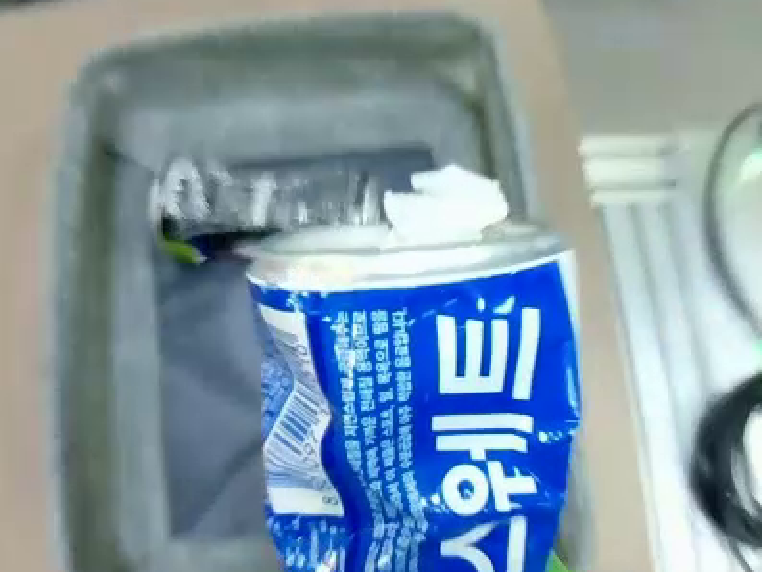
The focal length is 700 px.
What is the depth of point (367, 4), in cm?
41.8
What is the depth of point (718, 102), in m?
1.374
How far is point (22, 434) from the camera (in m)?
0.347
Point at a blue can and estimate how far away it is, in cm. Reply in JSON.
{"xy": [419, 382], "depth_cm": 10.1}
